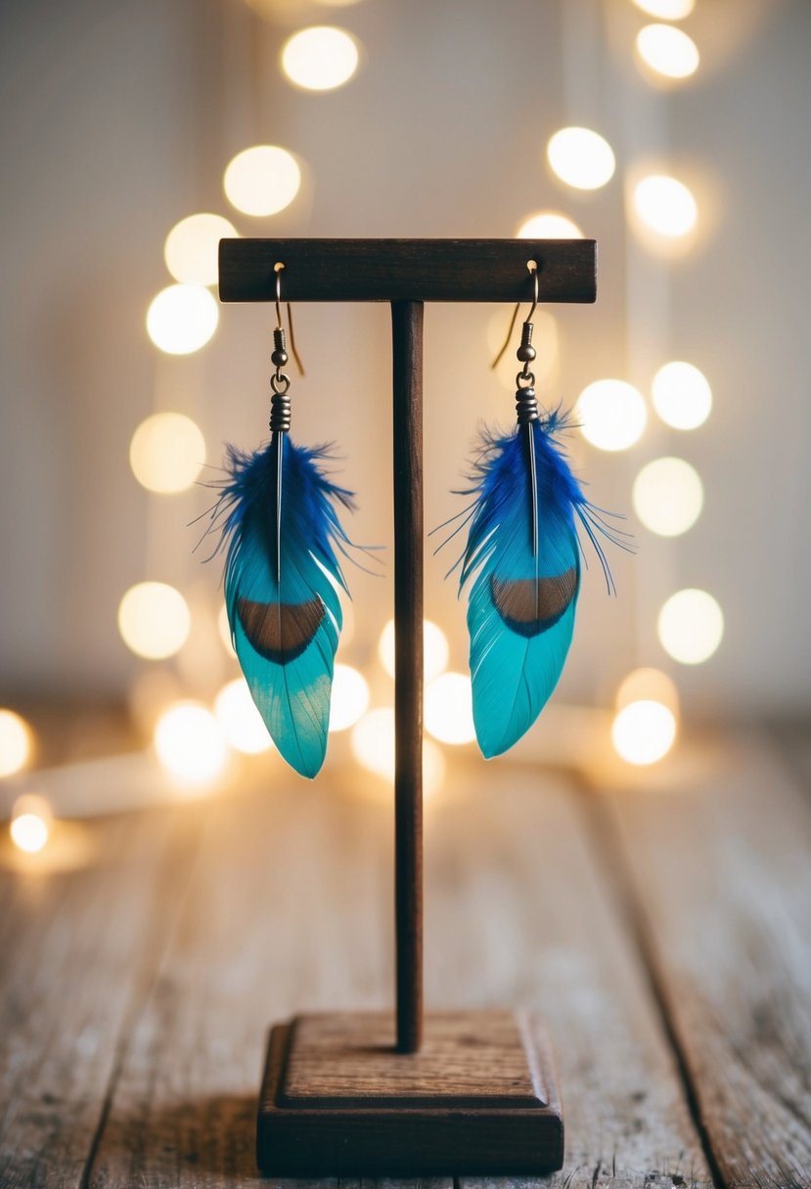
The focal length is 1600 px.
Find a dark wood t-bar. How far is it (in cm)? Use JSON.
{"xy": [406, 268], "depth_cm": 27.3}
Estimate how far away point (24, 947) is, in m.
0.365
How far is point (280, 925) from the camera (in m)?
0.381
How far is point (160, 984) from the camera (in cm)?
35.4
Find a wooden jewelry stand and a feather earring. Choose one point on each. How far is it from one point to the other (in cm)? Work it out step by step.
Wooden jewelry stand: pixel (363, 1052), depth ≈ 30.1 cm
Feather earring: pixel (285, 574), depth ≈ 28.2 cm
Difference across the image ≈ 9.1 cm
Depth difference = 30.1 - 28.2 = 1.9 cm
Total distance = √(difference across the image² + depth difference²) = √(9.1² + 1.9²) = 9.3 cm
